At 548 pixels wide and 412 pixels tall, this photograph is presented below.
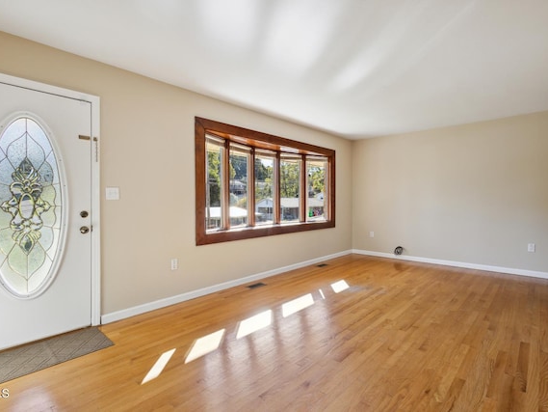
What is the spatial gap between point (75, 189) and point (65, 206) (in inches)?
6.6

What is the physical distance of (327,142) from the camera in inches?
227

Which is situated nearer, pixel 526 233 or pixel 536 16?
pixel 536 16

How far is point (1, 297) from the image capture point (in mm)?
2221

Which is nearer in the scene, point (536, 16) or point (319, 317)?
point (536, 16)

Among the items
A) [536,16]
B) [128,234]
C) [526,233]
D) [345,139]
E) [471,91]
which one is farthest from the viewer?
[345,139]

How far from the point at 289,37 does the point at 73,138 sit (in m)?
2.07

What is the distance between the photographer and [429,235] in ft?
18.1

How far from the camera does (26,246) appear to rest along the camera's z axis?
236cm

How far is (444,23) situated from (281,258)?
356 centimetres

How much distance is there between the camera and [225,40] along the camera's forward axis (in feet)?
7.74

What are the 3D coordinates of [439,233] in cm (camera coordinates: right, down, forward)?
(299, 49, 538)

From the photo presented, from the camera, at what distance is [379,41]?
2383mm

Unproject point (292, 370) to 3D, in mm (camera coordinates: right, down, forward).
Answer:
(125, 1139, 2034)

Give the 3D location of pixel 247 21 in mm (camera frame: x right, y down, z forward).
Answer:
(-191, -1339, 2130)

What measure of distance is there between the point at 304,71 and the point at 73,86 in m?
2.16

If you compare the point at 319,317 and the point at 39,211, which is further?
the point at 319,317

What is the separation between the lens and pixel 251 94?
11.7 ft

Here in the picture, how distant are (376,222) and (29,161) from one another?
5.66m

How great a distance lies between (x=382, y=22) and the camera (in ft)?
7.05

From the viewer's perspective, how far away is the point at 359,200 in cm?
640

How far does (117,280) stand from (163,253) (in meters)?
0.53

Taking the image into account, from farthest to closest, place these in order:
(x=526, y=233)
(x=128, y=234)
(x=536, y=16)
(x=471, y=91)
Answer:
(x=526, y=233) → (x=471, y=91) → (x=128, y=234) → (x=536, y=16)
